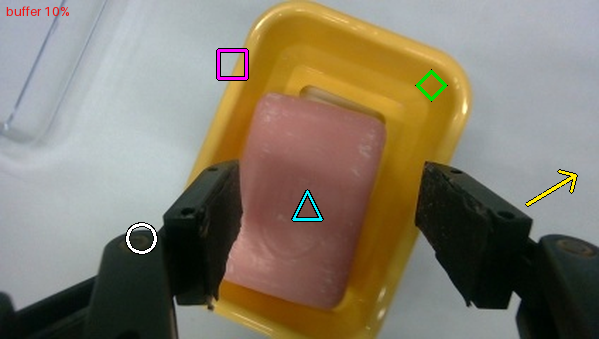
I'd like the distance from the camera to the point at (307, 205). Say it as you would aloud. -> eleven centimetres
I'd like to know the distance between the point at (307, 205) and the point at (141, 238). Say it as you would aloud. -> six centimetres
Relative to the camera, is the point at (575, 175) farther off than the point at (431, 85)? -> yes
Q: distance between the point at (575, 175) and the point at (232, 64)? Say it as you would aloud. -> eighteen centimetres
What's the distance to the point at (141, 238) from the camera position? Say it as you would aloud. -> seven centimetres
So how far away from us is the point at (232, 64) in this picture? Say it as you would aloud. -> sixteen centimetres
